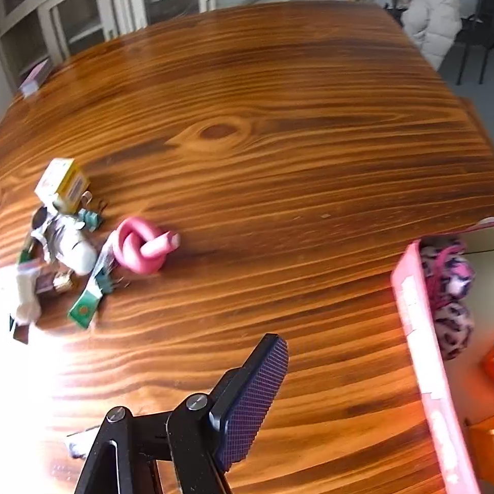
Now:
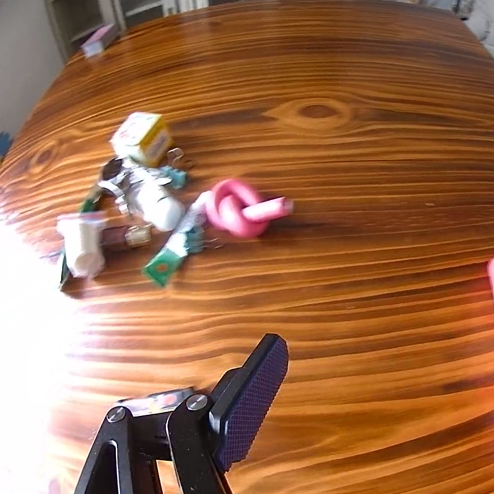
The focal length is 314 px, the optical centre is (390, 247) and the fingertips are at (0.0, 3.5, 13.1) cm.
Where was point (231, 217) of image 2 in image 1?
[131, 256]
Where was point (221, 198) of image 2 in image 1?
[124, 237]
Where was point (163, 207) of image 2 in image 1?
[78, 252]
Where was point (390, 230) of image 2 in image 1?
[282, 249]
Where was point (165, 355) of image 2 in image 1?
[95, 391]
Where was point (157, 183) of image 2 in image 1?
[75, 228]
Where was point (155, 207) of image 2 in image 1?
[71, 253]
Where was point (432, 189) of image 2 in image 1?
[330, 198]
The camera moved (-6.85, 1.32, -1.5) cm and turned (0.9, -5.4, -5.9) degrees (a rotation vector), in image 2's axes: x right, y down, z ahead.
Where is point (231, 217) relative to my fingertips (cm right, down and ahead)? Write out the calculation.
In image 1: (131, 256)
Lens distortion: too large to triangulate
Depth ≈ 22.7 cm
Right of the camera ≈ -12.7 cm
Down from the camera ≈ -2.4 cm
From the fingertips = (right, down, depth) - fingertips = (-12.7, -2.4, 22.7) - (0.0, 3.5, 13.1) = (-12.7, -5.9, 9.6) cm
Between the fingers? no
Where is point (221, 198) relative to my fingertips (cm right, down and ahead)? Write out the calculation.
In image 1: (124, 237)
Lens distortion: too large to triangulate
Depth ≈ 23.9 cm
Right of the camera ≈ -14.5 cm
Down from the camera ≈ -4.2 cm
From the fingertips = (right, down, depth) - fingertips = (-14.5, -4.2, 23.9) - (0.0, 3.5, 13.1) = (-14.5, -7.7, 10.8) cm
Between the fingers? no
